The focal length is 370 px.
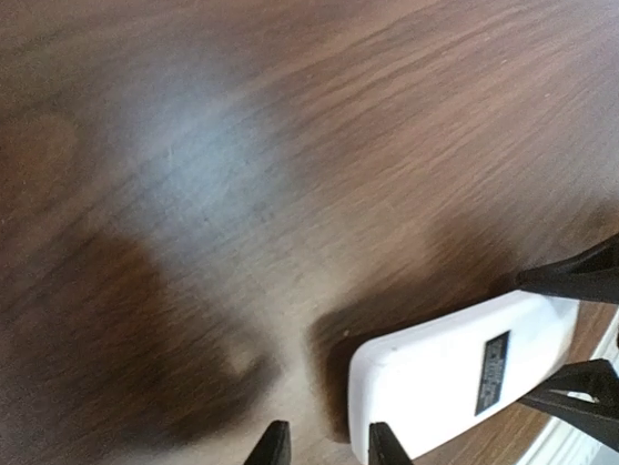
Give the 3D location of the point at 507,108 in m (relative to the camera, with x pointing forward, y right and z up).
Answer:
(0.170, 0.103, 0.066)

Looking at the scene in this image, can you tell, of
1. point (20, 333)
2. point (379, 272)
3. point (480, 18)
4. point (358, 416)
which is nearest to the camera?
point (20, 333)

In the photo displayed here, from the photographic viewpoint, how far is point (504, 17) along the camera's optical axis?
6.86 inches

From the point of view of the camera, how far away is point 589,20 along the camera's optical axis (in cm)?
23.3

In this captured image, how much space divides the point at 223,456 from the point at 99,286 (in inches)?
2.82

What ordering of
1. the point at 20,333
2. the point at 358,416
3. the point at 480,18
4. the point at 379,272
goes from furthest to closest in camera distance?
the point at 480,18
the point at 379,272
the point at 358,416
the point at 20,333

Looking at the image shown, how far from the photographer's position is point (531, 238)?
17.7 cm

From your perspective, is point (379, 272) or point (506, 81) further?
point (506, 81)

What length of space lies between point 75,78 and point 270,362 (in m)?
0.113

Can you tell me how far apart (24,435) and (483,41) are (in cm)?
26.1

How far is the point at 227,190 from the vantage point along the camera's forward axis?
0.378 feet

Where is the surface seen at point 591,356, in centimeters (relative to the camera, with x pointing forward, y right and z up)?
(21.9, 21.7, -9.5)

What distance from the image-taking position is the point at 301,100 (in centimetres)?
12.5

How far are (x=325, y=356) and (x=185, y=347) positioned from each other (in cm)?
4.9

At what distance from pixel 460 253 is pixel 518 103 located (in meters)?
0.096

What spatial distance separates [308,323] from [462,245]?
7.7 cm

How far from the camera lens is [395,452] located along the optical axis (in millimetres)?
72

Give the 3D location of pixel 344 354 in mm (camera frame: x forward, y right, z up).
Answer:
(132, 13, -45)

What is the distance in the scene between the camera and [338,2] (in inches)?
5.14

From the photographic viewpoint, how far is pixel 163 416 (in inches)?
4.16

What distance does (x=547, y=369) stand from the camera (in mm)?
151

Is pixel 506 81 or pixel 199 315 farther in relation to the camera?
pixel 506 81

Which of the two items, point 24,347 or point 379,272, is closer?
point 24,347
